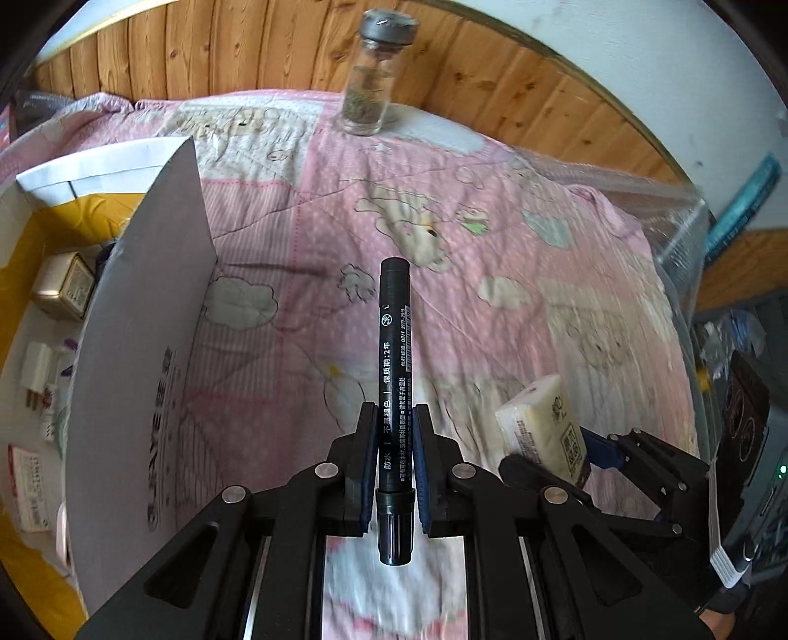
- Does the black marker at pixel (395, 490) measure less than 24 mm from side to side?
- yep
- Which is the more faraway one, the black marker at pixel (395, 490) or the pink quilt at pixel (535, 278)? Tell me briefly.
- I'd go with the pink quilt.
